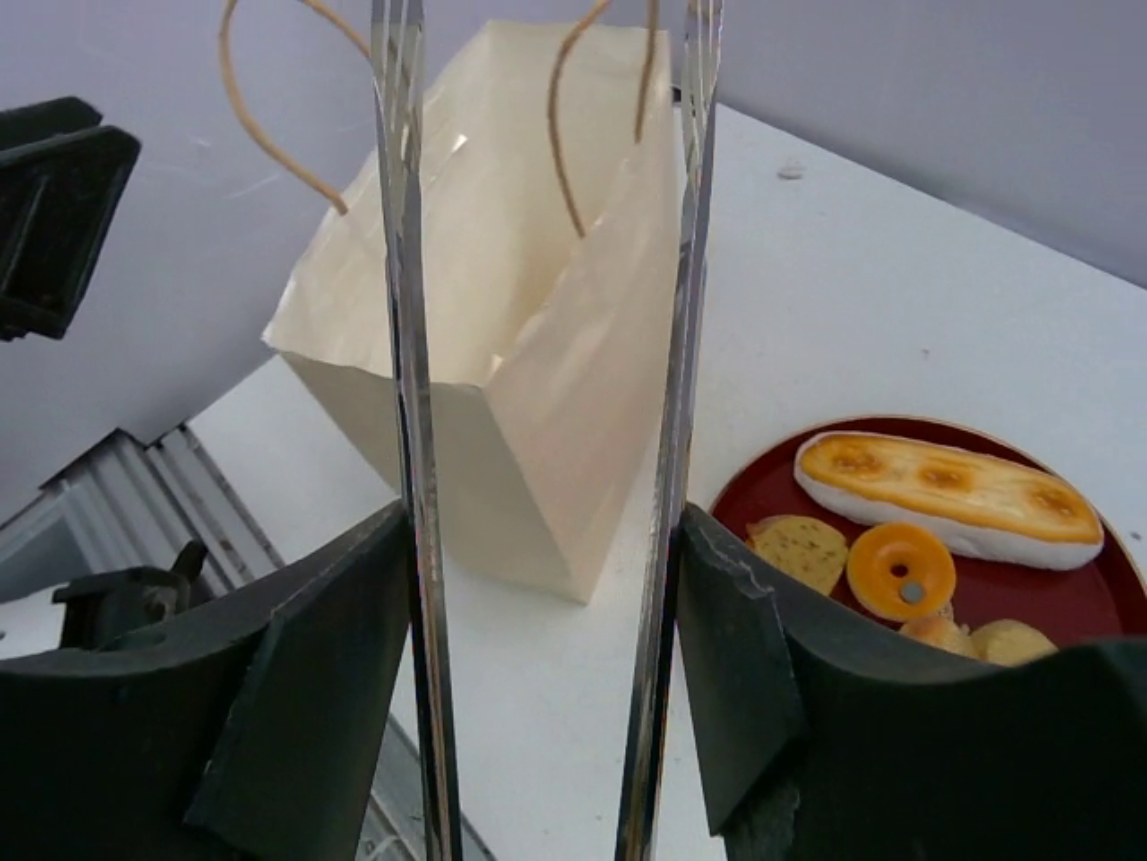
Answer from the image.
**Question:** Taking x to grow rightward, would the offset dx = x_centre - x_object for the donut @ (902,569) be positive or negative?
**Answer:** negative

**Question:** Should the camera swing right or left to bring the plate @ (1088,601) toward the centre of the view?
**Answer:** right

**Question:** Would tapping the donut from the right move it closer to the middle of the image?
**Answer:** yes

